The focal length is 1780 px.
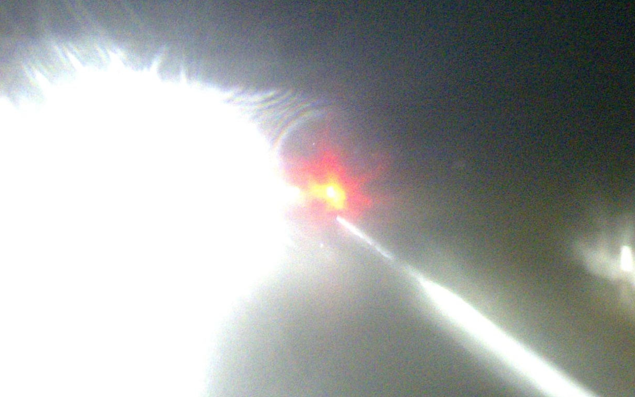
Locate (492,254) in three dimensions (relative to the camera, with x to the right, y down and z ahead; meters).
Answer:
(2.05, 0.65, 20.94)

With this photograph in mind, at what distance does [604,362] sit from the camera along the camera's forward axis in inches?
480

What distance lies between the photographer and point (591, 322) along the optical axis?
1285 centimetres

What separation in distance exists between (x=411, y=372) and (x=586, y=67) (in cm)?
3176

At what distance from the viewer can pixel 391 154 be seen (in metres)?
27.4

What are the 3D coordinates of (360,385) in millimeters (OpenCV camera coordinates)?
(286, 1223, 11786)

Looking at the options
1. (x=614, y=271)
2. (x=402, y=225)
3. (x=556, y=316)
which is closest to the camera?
(x=614, y=271)

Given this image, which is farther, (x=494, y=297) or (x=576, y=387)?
(x=494, y=297)

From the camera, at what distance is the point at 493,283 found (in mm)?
17740

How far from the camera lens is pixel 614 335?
1240cm

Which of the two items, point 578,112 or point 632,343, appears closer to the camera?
point 632,343

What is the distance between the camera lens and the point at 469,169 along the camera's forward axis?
37.3m

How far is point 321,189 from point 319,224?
53 cm

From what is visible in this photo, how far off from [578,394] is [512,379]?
765 millimetres

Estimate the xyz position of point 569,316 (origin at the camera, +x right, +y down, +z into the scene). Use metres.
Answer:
(1.96, 0.91, 13.90)

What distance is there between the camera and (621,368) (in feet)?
37.5

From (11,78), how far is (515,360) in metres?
52.8

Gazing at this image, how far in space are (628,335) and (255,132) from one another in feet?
50.9

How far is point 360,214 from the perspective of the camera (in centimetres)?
2740

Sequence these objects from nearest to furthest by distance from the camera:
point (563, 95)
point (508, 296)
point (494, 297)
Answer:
1. point (508, 296)
2. point (494, 297)
3. point (563, 95)

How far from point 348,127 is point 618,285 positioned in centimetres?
1495

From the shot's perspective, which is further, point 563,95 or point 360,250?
point 563,95

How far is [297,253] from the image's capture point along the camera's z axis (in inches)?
1076
